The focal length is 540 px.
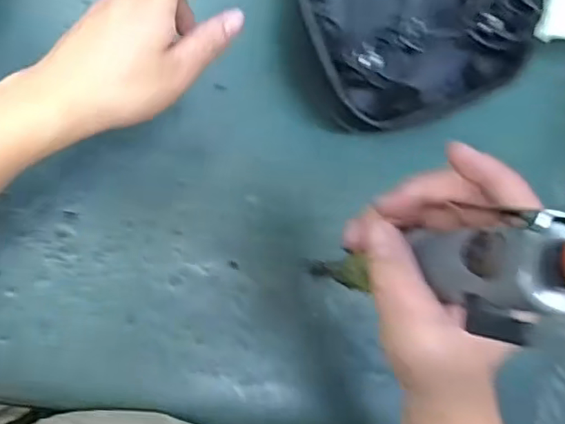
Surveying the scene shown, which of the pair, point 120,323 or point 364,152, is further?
point 364,152

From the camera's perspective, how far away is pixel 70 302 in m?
0.41

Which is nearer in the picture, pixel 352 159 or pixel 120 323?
pixel 120 323

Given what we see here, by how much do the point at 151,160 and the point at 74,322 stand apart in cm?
14.2

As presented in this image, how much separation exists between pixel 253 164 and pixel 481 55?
202 mm

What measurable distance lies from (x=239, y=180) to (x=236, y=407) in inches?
7.13

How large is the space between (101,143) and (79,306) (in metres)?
0.13

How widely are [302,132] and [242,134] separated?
5.2 centimetres

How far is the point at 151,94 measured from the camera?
319 mm

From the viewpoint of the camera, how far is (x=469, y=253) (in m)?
0.25

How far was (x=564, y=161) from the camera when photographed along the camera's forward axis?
537mm

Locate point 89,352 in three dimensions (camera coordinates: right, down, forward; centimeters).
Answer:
(-15.2, 10.9, 41.6)

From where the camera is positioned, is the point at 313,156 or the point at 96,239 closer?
the point at 96,239

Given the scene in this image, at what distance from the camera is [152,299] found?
0.43 m

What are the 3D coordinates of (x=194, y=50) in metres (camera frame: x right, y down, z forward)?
(-0.056, -0.101, 0.325)

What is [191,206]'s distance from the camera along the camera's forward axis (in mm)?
443

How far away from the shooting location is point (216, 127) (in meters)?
0.45

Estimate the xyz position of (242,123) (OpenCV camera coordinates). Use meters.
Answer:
(-0.036, -0.077, 0.460)

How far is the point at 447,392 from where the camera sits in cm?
32.6

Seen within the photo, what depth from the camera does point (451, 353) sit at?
0.29 meters
